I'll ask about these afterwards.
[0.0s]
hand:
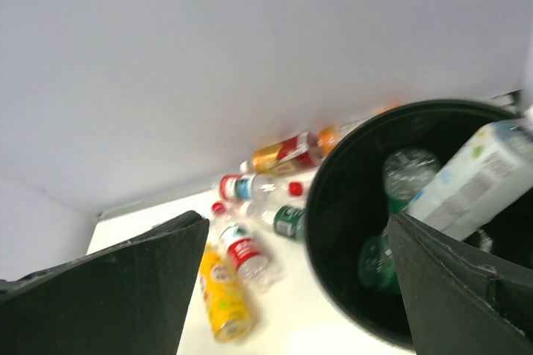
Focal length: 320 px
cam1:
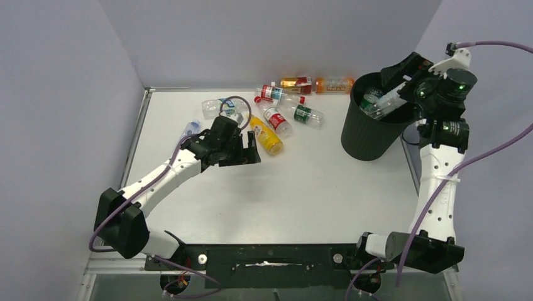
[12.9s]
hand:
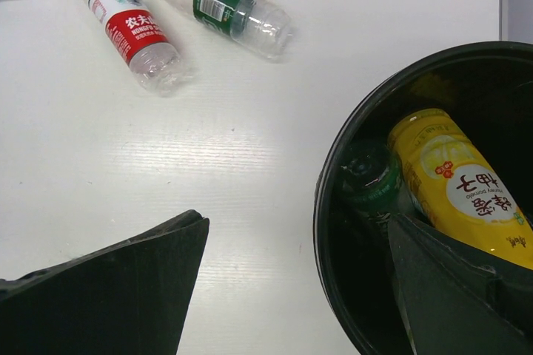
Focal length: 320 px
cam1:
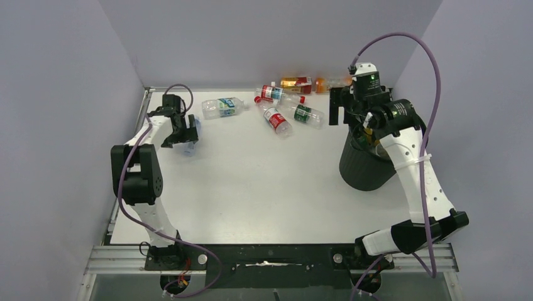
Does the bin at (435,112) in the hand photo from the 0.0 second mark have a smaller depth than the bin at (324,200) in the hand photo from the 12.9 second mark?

no

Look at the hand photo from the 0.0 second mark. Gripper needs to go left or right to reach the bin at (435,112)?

right

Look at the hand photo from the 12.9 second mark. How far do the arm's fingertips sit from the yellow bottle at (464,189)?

about 15.9 cm

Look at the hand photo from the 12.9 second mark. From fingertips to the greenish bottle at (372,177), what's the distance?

about 15.4 cm

